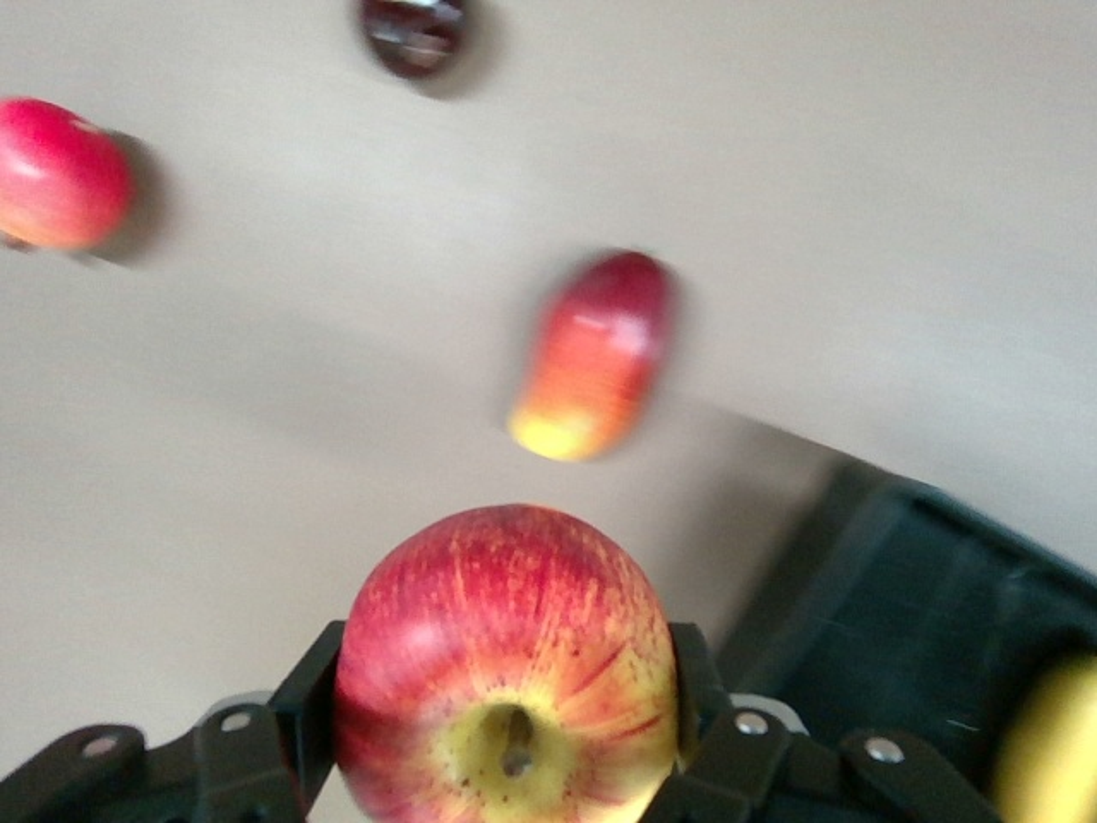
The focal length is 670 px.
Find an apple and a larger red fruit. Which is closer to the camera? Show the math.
Apple: at (508, 686), depth ~ 12.2 cm
Larger red fruit: at (65, 189), depth ~ 36.0 cm
Compare the depths: 12.2 < 36.0
Answer: apple
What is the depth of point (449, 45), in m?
0.34
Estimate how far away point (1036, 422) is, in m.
0.36
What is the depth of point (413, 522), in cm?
42.5
